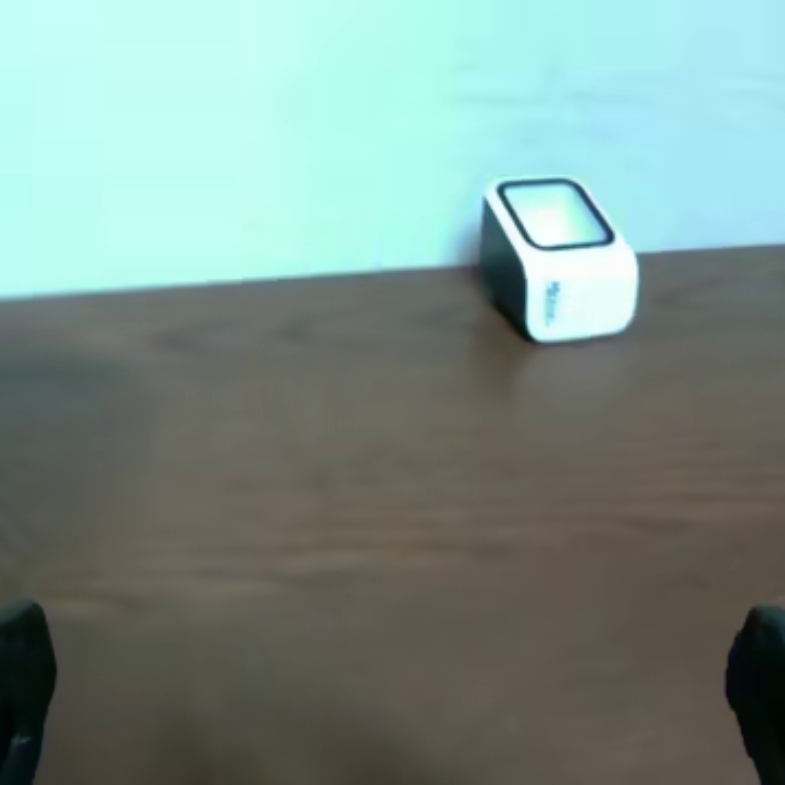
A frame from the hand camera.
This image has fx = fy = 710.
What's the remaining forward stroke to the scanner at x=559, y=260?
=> 40.1 cm ahead.
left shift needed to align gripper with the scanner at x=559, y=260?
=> No.
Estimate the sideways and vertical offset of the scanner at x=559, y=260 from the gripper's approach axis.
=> Move the gripper 11.6 cm to the right and 5.8 cm down.
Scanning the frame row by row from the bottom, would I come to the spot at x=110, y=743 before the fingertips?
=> Yes.
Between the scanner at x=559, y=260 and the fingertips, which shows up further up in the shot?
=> The scanner at x=559, y=260 is further up in the shot.
